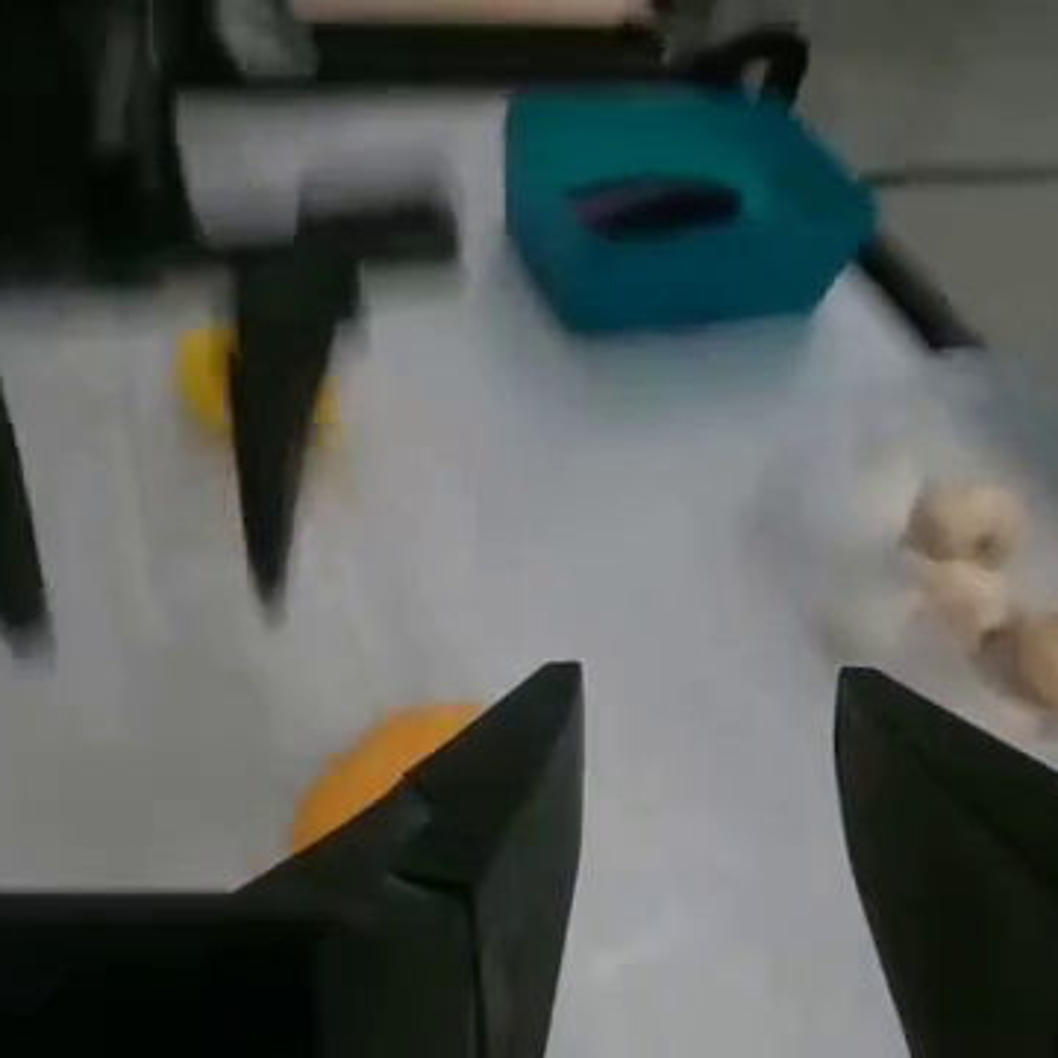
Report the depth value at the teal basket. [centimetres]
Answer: Approx. 50.0 cm
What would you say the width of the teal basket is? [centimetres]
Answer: Approx. 20.3 cm
